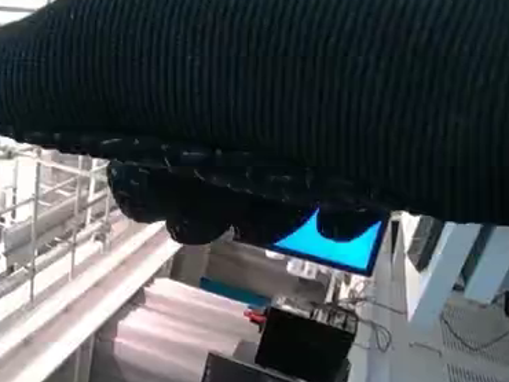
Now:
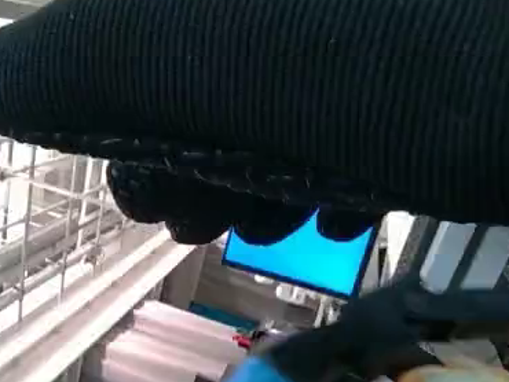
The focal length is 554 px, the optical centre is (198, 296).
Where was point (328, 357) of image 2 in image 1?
moved
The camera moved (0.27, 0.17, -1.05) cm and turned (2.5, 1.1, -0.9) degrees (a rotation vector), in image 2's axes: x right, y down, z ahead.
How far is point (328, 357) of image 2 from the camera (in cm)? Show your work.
Match in image 1: it moved, so can't triangulate
Depth: about 16.2 cm
